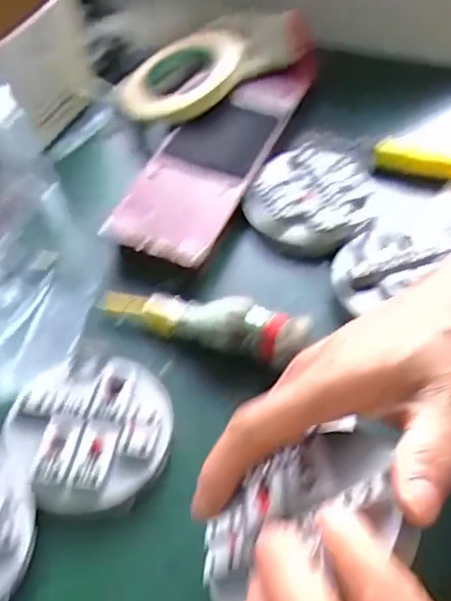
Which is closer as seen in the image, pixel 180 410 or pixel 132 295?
pixel 180 410

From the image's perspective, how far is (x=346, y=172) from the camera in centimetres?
52.2

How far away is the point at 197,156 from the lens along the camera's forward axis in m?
0.519

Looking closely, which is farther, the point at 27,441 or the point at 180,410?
the point at 180,410

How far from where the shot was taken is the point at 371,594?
178mm

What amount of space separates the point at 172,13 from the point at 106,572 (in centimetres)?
50.7

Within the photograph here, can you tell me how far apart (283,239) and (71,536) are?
10.87 inches

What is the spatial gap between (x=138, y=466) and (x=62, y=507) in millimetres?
50

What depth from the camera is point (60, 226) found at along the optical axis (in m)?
0.468

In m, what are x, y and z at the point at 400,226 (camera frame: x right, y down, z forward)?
(0.142, -0.054, 0.493)

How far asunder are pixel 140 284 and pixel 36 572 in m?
0.217

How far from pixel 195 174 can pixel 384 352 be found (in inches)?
11.20

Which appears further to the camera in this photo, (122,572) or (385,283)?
(385,283)

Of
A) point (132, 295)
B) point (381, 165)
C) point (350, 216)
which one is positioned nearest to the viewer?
point (132, 295)

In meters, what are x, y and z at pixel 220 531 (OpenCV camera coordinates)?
(-0.002, 0.110, 0.258)

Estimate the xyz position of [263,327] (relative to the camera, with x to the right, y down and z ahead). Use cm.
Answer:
(2.6, 2.1, 40.1)

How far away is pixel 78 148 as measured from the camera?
57.2 centimetres

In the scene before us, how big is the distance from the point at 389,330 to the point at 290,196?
0.244 metres

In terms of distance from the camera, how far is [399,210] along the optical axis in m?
0.502

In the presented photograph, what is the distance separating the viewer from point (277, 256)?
471 millimetres

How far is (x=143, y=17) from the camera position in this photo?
24.56 inches

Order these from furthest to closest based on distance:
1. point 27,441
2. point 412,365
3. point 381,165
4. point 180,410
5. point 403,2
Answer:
1. point 403,2
2. point 381,165
3. point 180,410
4. point 27,441
5. point 412,365

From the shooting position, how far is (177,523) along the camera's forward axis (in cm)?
38.5
